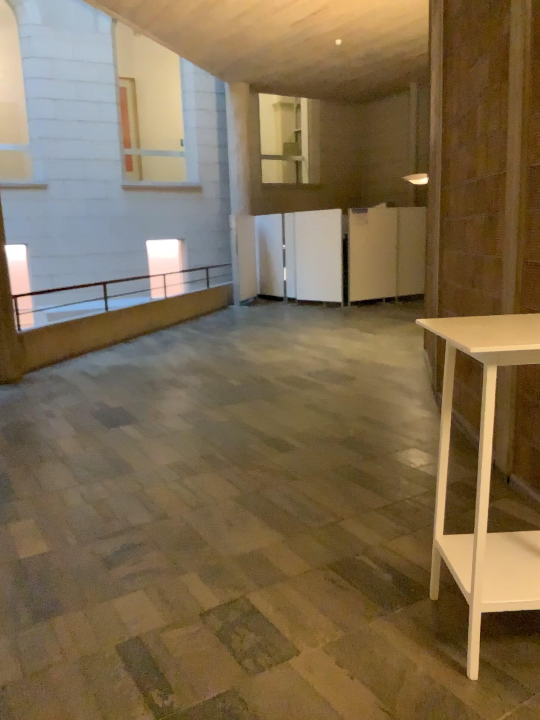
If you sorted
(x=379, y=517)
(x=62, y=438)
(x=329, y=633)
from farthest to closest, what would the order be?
1. (x=62, y=438)
2. (x=379, y=517)
3. (x=329, y=633)

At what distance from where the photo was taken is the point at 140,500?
11.6 feet

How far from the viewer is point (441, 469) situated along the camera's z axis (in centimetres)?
239

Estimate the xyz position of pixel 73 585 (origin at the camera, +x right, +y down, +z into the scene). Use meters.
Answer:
(-0.88, 1.05, 2.71)

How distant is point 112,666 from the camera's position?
7.17ft

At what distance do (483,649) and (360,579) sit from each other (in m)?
0.60

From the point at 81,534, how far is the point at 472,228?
3.30m

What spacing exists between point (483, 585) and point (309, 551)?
3.27 feet

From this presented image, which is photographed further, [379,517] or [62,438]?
[62,438]

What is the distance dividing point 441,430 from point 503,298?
1.61 m

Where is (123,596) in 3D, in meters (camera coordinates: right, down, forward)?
(-0.63, 1.05, 2.61)

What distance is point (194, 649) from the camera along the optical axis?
2254 millimetres

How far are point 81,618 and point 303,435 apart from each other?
7.78 feet

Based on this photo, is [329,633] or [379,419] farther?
[379,419]

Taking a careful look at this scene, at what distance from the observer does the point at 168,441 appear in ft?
14.9

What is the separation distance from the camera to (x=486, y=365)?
72.1 inches

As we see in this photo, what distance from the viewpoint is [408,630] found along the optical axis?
7.58 feet

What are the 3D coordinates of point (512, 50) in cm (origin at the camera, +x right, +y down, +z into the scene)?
(130, -161, 322)

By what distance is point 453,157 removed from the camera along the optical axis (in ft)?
15.1

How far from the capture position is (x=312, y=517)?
3.25m

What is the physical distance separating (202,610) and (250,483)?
50.2 inches

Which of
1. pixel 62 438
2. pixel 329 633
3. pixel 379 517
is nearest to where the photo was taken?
pixel 329 633
